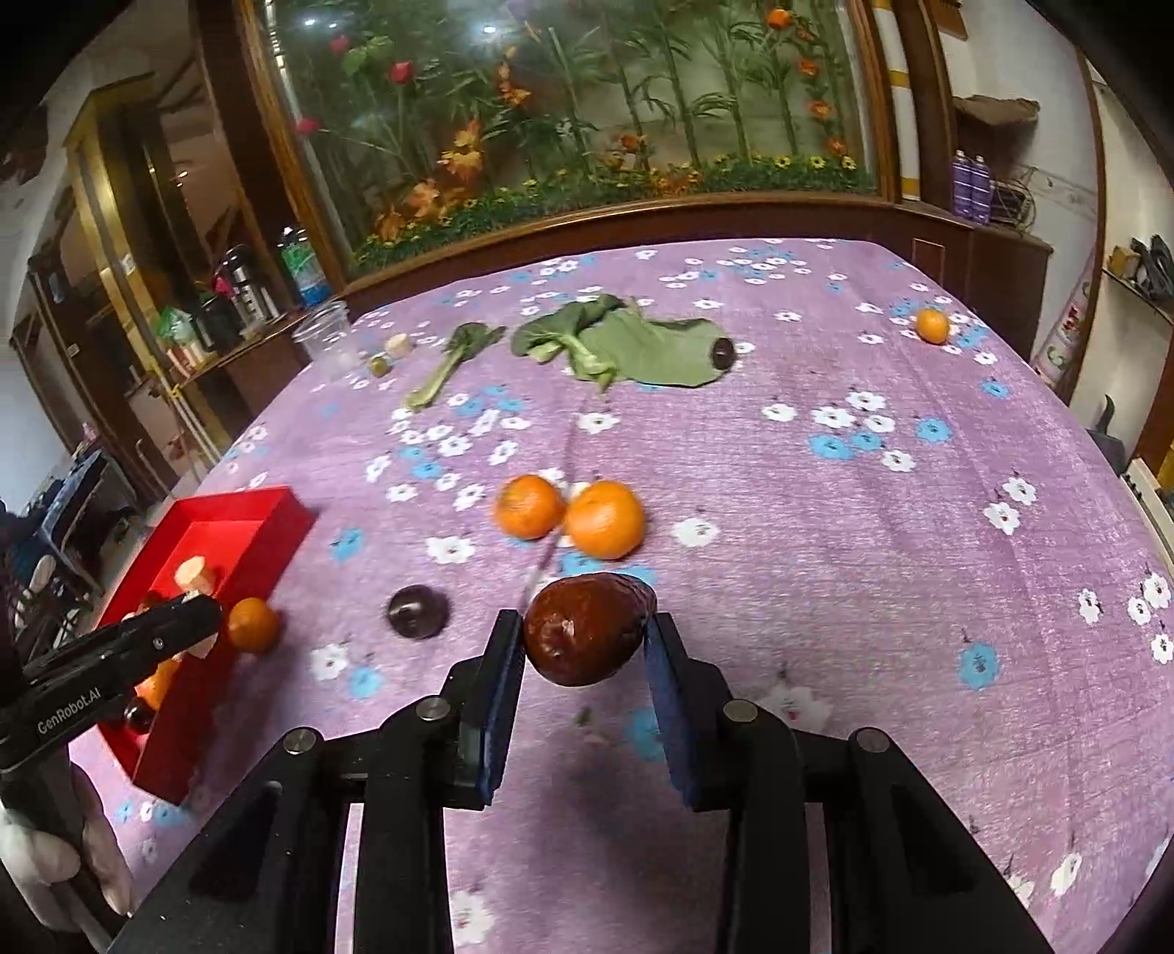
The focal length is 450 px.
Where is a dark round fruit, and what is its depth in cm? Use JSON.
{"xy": [417, 610], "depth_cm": 19.1}
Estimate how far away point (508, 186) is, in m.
1.086
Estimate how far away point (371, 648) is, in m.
0.200
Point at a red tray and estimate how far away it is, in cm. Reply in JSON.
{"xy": [210, 531], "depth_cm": 32.7}
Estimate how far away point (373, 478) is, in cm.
30.4
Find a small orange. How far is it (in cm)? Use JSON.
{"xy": [605, 518], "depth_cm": 19.2}
